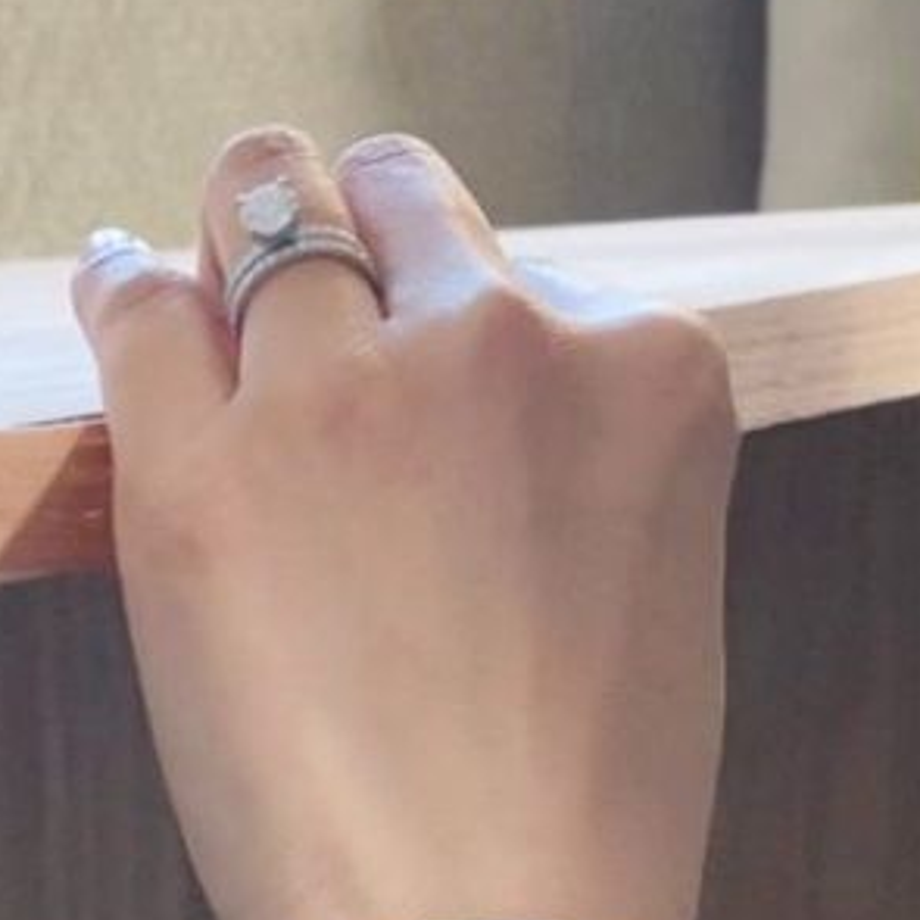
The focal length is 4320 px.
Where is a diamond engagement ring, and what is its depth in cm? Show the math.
Position in the image: (288, 244)
Edge pixels: (244, 254), (357, 238)
Span in the image = √((357 − 244)² + (254 − 238)²) = 114 px
Real span ≈ 1.6 cm
Depth = focal length × real span ÷ span in the image = 4320 × 1.6 ÷ 114 = 60.6 cm
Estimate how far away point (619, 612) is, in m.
0.618
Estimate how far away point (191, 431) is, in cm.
59.1
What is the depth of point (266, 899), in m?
0.604
